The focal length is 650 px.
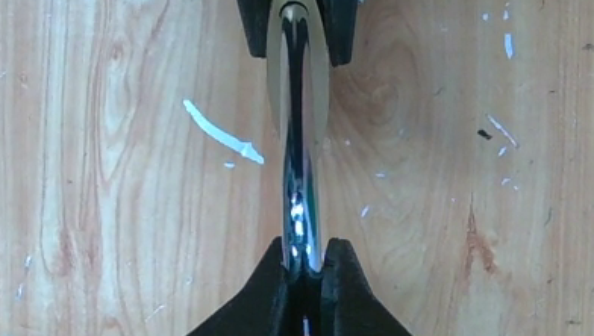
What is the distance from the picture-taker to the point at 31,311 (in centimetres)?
22.4

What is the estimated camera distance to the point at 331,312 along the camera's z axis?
99 millimetres

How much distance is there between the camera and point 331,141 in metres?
0.23

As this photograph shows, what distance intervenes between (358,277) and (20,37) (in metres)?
0.16

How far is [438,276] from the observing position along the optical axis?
9.13 inches

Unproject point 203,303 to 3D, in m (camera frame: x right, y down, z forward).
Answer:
(-0.032, 0.047, 0.228)

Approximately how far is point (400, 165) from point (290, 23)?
0.283 ft

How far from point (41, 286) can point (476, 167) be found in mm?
155

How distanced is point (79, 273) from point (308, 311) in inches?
5.77

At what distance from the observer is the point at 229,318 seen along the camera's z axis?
9.6 cm

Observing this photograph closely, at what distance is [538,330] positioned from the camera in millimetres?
235

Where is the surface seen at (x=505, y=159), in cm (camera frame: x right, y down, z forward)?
(7.6, -0.3, 23.2)

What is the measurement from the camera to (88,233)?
225 mm

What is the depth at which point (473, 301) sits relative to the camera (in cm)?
23.3

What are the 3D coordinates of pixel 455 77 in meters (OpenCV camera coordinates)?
(0.057, -0.032, 0.230)

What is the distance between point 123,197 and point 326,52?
9.5cm

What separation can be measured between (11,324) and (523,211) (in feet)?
0.60

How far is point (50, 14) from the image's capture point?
8.72 inches
